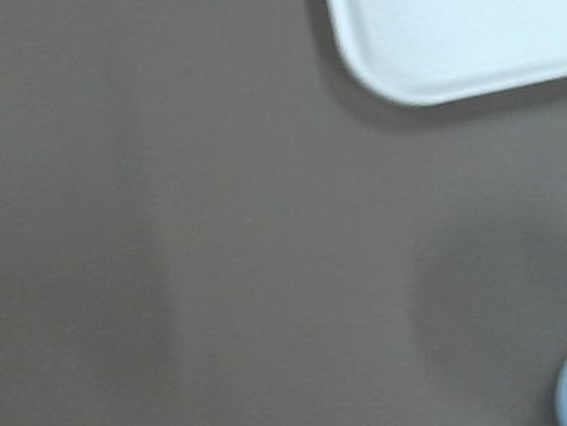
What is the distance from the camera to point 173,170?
0.272m

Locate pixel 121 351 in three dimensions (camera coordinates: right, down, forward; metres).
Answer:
(-0.058, 0.050, 0.261)

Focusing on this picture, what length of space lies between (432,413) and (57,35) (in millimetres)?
204

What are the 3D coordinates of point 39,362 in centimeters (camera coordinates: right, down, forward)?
(-8.6, 5.3, 25.9)

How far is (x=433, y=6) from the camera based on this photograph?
0.944 feet

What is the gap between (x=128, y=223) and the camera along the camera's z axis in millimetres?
268

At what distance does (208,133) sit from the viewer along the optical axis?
0.275 m

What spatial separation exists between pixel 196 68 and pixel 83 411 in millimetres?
134

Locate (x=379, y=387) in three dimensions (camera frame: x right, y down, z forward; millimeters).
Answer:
(36, 66, 265)

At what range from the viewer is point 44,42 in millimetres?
277

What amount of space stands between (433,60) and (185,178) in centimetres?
11.2

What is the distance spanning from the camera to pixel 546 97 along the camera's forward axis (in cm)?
28.6

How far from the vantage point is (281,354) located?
26.4 centimetres

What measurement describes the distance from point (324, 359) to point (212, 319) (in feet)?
0.145

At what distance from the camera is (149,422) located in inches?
10.17

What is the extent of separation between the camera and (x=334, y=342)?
0.266m

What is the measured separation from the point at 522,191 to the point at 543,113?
3.5cm

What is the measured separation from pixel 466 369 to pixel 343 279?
59 millimetres
